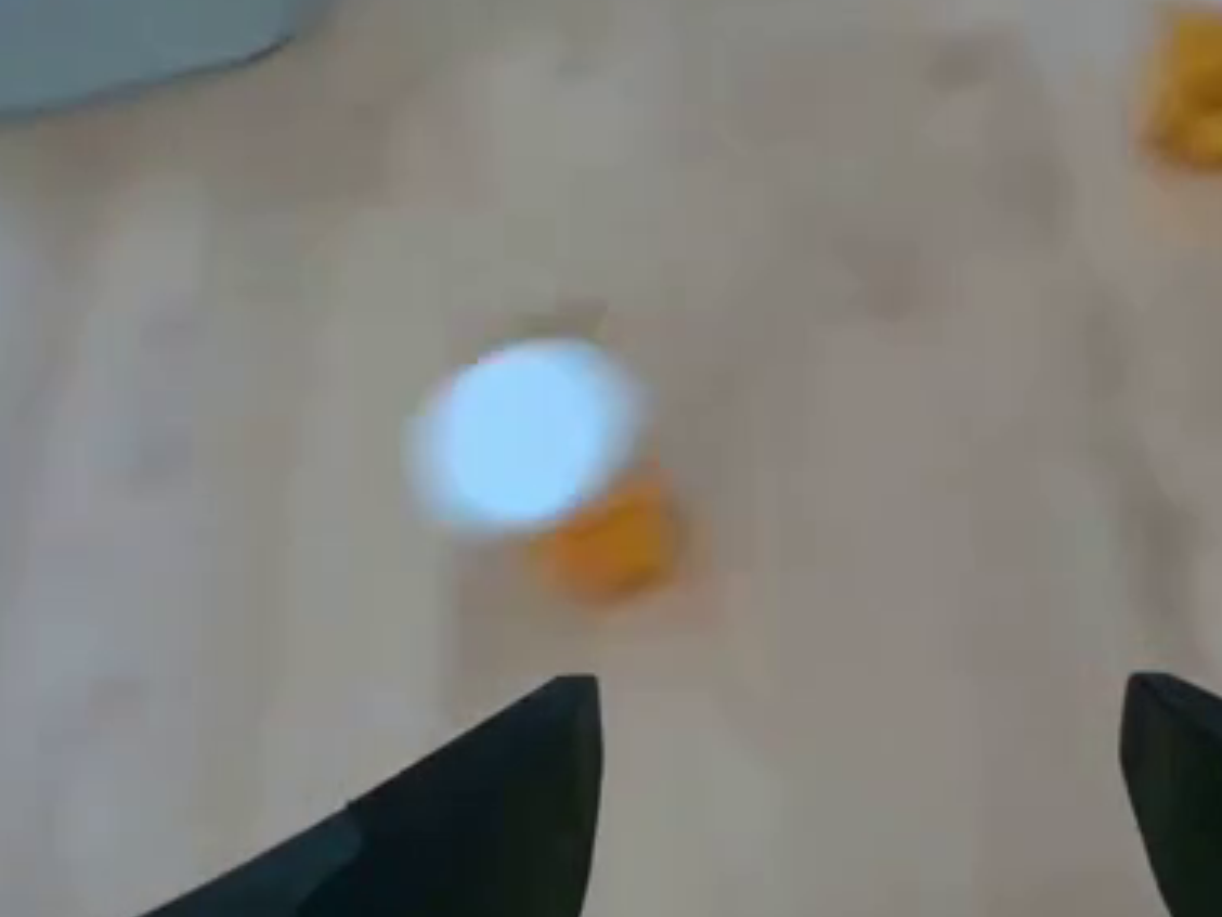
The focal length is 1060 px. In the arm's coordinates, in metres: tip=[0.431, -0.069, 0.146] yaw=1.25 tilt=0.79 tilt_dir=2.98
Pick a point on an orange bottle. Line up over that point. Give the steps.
Orange bottle: pixel (544, 486)
Where the gripper would land: (925, 890)
Gap right in the image ≈ -0.073 m
Gap up in the image ≈ 0.077 m
Image right, in the arm's axes = (cos(yaw), sin(yaw)) = (cos(1.25), sin(1.25)) = (0.315, 0.949)
Image up, in the arm's axes = (-sin(yaw), cos(yaw)) = (-0.949, 0.315)
Move = gap right · image right + gap up · image up = -0.073 · (0.315, 0.949) + 0.077 · (-0.949, 0.315) = (-0.096, -0.045) m
Goal = tip + move = (0.431, -0.069) + (-0.096, -0.045) = (0.335, -0.114) m
Length of the move = √((-0.096)² + (-0.045)²) = 0.106 m
Lined up before the move (within 0.02 m)? 0.106 ≥ 0.02, so no
